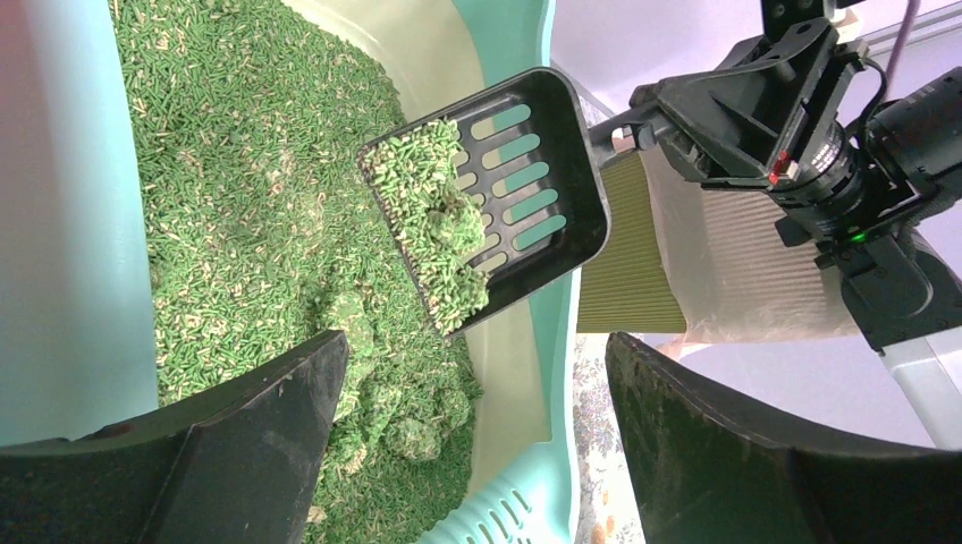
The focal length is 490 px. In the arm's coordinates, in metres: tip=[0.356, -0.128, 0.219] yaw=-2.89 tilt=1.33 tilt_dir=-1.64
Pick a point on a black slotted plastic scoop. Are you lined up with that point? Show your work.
Black slotted plastic scoop: pixel (539, 187)
Going straight down, the gripper lands at: (199, 374)
Error right in the image: about 0.089 m
Error up in the image: about 0.097 m
Image right, in the arm's axes = (cos(yaw), sin(yaw)) = (cos(-2.89), sin(-2.89)) = (-0.969, -0.249)
Image up, in the arm's axes = (-sin(yaw), cos(yaw)) = (0.249, -0.969)
Move = error right * image right + error up * image up = 0.089 * (-0.969, -0.249) + 0.097 * (0.249, -0.969) = (-0.062, -0.116) m
Target = tip + move = (0.356, -0.128) + (-0.062, -0.116) = (0.294, -0.244) m
Distance to move = sqrt((-0.062)^2 + (-0.116)^2) = 0.132 m
Lined up (within 0.02 m)? 0.132 >= 0.02, so no
